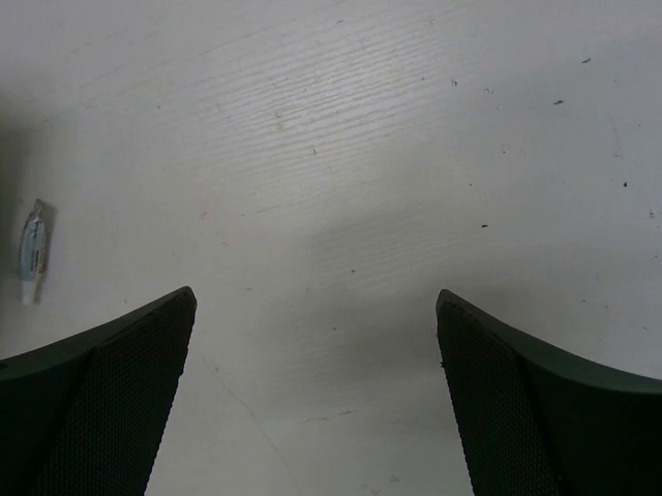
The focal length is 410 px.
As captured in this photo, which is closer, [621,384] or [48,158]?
[621,384]

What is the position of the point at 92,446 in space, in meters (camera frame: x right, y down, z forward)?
(-0.052, 0.042, 0.086)

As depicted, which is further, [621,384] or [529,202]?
[529,202]

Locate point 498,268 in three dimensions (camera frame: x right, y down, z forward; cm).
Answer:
(9.1, 0.8, 22.0)

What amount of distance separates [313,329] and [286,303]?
0.075 ft

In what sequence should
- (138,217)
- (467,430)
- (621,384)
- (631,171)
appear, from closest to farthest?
1. (621,384)
2. (467,430)
3. (631,171)
4. (138,217)

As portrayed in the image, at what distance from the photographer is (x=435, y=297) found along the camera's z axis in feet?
0.748

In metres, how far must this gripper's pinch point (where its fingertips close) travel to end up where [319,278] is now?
0.089

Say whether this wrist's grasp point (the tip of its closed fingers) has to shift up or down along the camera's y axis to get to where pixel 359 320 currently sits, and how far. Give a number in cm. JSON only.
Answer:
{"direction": "down", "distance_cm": 2.3}

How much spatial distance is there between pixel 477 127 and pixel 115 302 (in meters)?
0.245

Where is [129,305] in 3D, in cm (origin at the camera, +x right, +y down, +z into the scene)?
(-13.2, 3.4, 26.4)

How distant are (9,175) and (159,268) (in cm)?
11.9

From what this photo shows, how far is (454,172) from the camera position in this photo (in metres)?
0.215

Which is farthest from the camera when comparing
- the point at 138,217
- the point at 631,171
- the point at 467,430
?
the point at 138,217

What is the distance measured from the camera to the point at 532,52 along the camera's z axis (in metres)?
0.199

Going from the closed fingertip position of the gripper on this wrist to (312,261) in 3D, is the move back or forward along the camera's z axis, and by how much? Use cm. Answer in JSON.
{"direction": "forward", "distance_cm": 8.8}

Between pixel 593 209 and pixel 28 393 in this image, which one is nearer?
pixel 28 393

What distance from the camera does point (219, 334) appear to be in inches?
10.07

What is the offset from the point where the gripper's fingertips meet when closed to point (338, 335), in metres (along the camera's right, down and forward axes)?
(0.011, 0.032, 0.093)

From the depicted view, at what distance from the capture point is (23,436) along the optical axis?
2.65 inches

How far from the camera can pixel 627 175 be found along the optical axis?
0.201m

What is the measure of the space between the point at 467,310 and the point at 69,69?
0.267m

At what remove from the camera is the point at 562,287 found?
215 millimetres

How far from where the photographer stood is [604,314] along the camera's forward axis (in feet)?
0.701

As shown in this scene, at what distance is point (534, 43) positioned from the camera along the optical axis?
19.8 centimetres

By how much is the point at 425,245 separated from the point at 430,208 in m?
0.021

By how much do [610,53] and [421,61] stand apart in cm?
9.0
